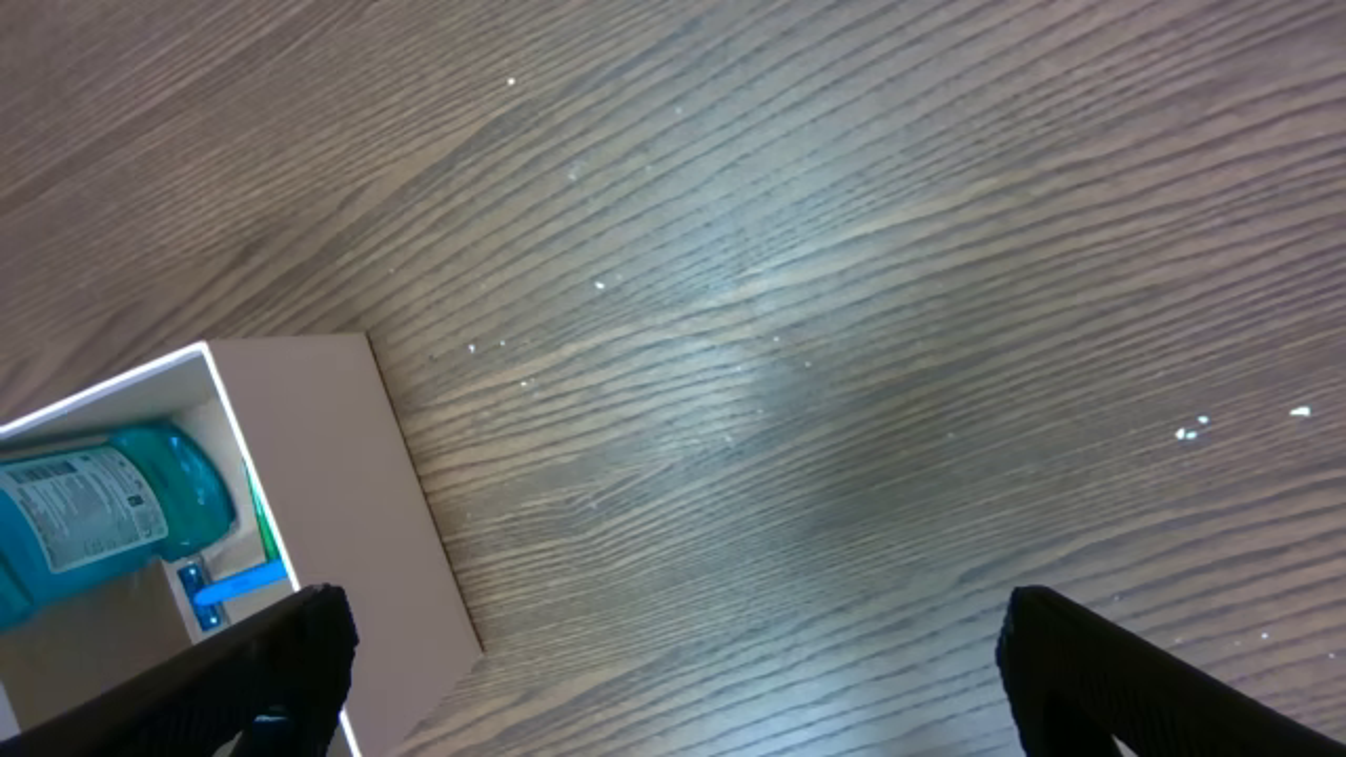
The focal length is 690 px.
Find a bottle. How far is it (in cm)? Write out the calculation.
Position in the image: (114, 503)
Edges: (69, 447), (120, 576)
Size in pixels = sqrt((120 - 69)^2 + (576 - 447)^2) = 139 px
Actual size: about 6.8 cm
Distance = focal length * actual size / size in pixels = 690 * 6.8 / 139 = 33.8 cm
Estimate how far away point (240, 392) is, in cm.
27.3
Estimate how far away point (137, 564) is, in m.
0.34
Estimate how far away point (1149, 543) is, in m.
0.29
